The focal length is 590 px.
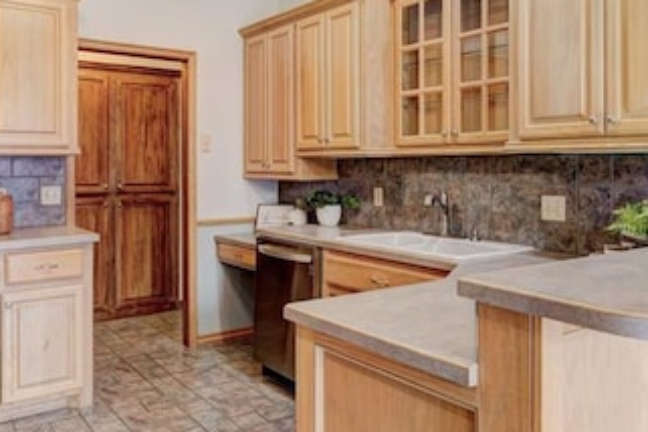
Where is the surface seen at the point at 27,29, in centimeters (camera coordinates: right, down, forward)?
(-165, -104, 311)

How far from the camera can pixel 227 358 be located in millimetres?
4071

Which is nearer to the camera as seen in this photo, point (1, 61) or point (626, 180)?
point (626, 180)

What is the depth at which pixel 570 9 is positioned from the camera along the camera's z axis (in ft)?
7.39

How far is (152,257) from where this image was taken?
5280mm

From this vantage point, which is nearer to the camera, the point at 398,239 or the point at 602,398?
the point at 602,398

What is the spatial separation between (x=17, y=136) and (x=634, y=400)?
122 inches

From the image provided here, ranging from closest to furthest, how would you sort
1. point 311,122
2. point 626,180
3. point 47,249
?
point 626,180, point 47,249, point 311,122

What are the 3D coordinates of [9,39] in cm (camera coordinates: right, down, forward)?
(-172, -97, 305)

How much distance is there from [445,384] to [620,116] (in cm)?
144

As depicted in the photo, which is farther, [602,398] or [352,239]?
[352,239]

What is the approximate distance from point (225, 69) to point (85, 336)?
215 centimetres

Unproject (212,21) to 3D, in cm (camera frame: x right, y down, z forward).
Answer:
(-83, -145, 422)

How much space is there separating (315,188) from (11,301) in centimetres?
213

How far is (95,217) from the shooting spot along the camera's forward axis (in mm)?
4933

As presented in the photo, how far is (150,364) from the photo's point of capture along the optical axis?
3.94 m

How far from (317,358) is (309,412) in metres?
0.14

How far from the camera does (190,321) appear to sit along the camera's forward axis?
4256 mm

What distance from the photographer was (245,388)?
3.53 m

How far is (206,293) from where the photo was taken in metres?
4.31

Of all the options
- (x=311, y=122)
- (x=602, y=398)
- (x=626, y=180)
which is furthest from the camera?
(x=311, y=122)

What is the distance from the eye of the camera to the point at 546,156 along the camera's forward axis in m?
2.83

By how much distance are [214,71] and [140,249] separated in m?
1.85
